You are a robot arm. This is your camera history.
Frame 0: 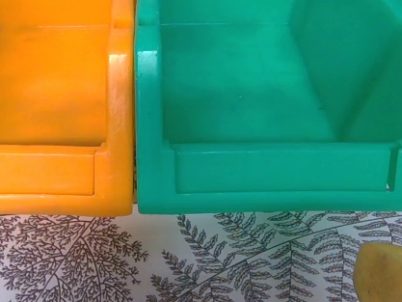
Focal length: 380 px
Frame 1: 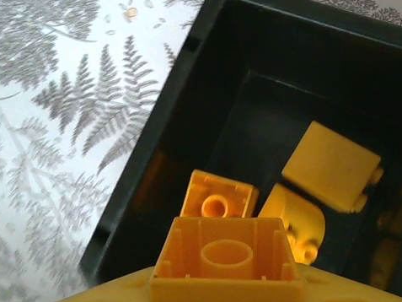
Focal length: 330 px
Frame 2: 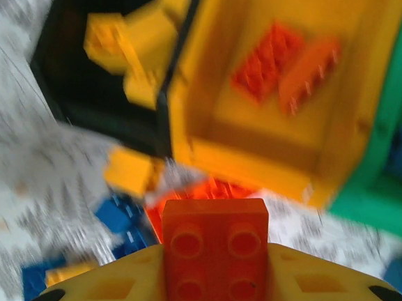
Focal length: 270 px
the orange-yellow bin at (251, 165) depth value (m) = 0.195
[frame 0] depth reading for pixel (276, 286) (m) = 0.170
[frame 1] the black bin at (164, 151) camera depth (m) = 0.151
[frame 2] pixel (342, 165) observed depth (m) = 0.158
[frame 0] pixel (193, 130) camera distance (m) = 0.217
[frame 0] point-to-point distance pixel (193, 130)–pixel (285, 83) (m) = 0.074
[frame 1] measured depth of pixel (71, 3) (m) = 0.264
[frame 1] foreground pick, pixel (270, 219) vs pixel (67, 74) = pixel (270, 219)
